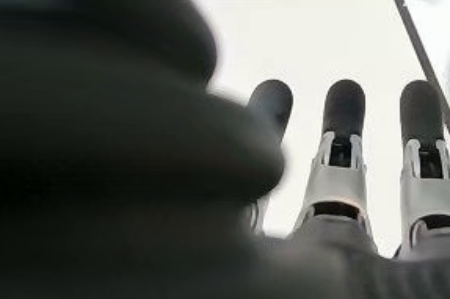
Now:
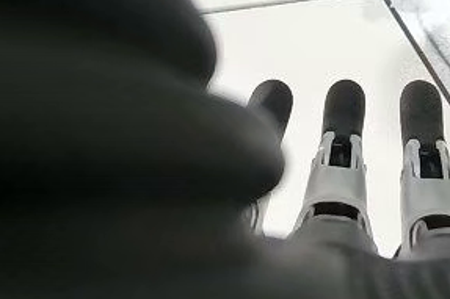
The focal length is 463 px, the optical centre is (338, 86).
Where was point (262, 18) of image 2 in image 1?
out of view
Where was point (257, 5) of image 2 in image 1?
out of view
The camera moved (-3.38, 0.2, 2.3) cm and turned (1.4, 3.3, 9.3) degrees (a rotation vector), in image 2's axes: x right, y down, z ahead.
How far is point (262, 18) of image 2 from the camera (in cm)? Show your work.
Same point in image 1: out of view, so can't triangulate
Depth by eye ≈ 30.6 cm
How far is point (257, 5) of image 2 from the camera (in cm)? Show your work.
Same point in image 1: out of view, so can't triangulate
Depth by eye ≈ 31.1 cm
